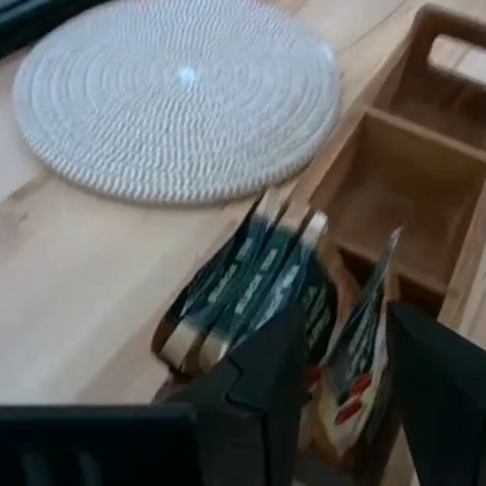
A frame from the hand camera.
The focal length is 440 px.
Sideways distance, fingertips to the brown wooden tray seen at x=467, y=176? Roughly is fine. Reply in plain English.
The TCP must translate sideways to align with the brown wooden tray seen at x=467, y=176, by 7 centimeters right.

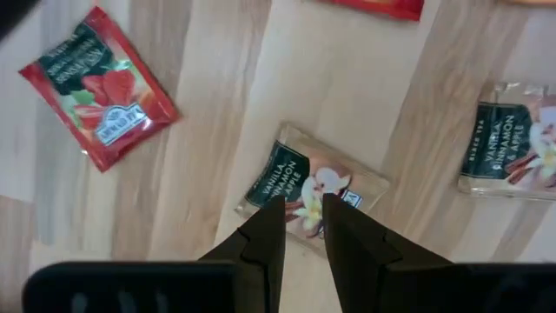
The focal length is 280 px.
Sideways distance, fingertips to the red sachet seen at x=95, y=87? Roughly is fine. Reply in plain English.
The TCP must translate sideways to align with the red sachet seen at x=95, y=87, by 12 centimeters left.

